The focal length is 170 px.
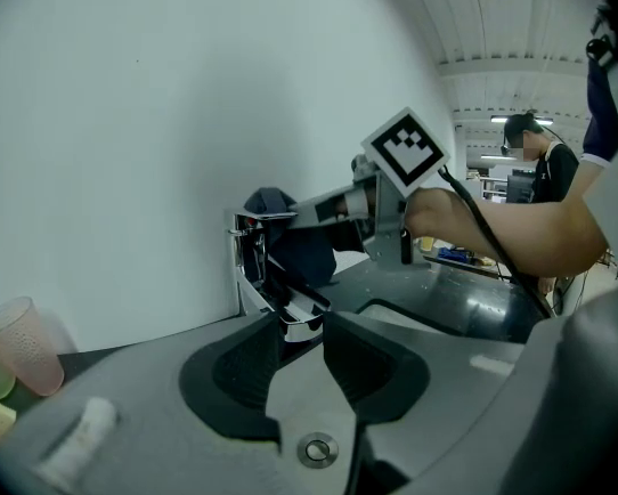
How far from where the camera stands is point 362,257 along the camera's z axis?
483mm

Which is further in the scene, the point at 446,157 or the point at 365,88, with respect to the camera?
the point at 365,88

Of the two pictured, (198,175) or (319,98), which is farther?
(319,98)

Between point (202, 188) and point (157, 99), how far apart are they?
0.13 meters

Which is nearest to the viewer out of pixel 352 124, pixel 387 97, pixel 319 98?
pixel 319 98

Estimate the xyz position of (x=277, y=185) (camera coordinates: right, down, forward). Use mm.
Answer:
(-52, -104, 273)

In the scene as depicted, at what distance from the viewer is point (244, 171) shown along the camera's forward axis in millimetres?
229

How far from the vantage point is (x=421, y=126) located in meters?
0.12

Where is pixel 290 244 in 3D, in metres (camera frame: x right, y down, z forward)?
(-0.022, -0.003, 0.200)

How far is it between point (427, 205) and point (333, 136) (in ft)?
0.89

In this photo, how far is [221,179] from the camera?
209 mm

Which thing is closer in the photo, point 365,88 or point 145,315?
point 145,315

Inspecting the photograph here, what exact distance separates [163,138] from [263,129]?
0.490ft

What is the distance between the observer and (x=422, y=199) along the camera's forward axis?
0.535ft

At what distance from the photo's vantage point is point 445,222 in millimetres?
160

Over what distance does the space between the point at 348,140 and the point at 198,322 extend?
18.82 inches

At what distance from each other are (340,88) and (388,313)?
1.651 feet

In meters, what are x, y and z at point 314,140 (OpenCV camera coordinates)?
(0.012, -0.209, 0.301)

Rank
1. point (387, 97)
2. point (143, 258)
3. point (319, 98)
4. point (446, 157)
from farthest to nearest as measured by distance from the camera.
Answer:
point (387, 97)
point (319, 98)
point (143, 258)
point (446, 157)

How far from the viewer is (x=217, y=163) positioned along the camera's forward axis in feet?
0.65

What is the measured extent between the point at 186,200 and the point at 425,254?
37.42 inches

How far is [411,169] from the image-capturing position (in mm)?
131

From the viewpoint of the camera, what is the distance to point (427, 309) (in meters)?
0.27
